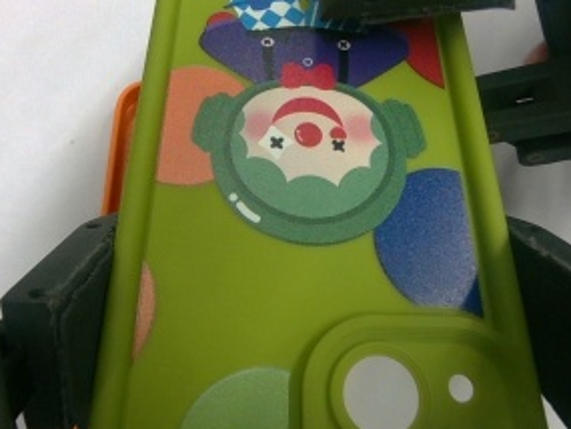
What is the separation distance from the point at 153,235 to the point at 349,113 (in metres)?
0.046

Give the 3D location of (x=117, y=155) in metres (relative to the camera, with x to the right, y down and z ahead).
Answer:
(-0.066, -0.023, 0.167)

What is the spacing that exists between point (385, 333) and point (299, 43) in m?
0.062

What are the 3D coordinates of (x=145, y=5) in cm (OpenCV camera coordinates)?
(-6.9, -10.3, 20.8)

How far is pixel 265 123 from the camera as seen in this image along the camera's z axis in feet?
0.287

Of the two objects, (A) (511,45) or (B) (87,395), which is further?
(A) (511,45)

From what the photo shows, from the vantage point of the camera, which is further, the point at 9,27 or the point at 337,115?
the point at 9,27

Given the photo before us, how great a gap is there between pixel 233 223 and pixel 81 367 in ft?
0.112

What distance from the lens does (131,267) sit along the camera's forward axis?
0.247 feet

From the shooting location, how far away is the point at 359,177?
0.085 metres

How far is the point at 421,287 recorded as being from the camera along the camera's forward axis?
0.078 m

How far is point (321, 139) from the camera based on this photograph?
0.286ft

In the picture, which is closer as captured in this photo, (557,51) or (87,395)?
(87,395)

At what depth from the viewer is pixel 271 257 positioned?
0.078 metres

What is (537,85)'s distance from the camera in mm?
128

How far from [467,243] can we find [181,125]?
5.9cm

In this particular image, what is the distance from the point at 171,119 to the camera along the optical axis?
8.6 centimetres

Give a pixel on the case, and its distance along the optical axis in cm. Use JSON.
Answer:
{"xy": [293, 299], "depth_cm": 7.6}
